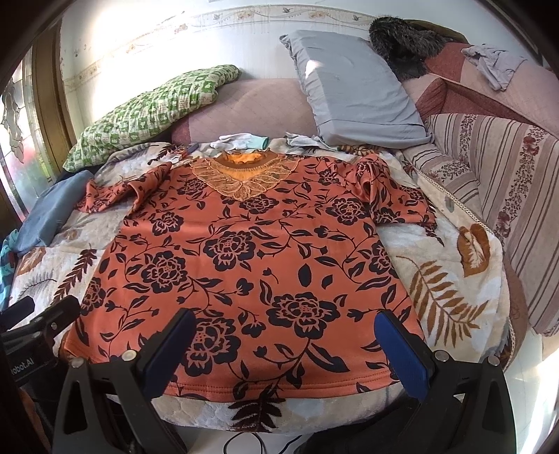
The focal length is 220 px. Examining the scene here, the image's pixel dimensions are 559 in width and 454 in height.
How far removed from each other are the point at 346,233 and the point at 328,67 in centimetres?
55.2

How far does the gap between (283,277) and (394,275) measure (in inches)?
5.92

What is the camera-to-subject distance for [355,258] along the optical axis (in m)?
0.297

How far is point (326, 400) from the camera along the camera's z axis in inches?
7.31

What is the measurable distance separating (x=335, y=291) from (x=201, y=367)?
0.183m

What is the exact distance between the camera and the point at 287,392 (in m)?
0.184

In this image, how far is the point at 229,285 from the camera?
10.48 inches

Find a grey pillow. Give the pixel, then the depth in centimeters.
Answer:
(353, 90), 48.2 centimeters

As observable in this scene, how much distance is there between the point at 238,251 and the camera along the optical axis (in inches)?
11.71

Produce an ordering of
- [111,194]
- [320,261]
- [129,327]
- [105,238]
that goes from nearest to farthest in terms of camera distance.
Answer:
[129,327] → [320,261] → [105,238] → [111,194]

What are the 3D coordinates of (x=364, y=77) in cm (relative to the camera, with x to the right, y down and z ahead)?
(25.6, -53.6, 49.0)

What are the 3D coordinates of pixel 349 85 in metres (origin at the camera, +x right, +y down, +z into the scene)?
(0.194, -0.477, 0.482)

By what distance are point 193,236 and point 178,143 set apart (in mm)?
523

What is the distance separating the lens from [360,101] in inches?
19.02

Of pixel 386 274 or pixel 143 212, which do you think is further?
pixel 143 212

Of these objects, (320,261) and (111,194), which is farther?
(111,194)

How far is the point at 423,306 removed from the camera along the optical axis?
0.801 ft

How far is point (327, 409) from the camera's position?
18.2 cm
